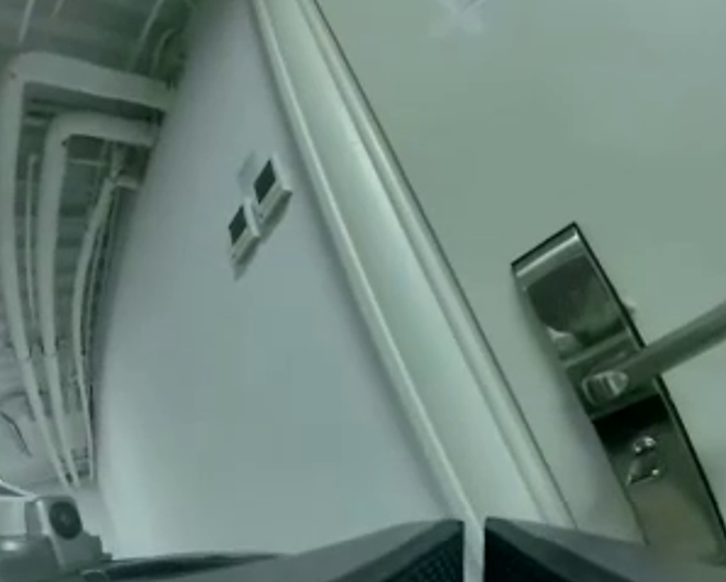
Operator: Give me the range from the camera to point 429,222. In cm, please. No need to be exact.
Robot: 39cm.
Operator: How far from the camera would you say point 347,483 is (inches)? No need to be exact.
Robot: 19in.
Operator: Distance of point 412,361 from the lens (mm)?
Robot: 377mm.
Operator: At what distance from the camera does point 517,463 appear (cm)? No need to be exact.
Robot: 30cm.
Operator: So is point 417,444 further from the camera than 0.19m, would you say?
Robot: Yes.
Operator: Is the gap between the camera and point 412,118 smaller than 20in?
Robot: Yes.
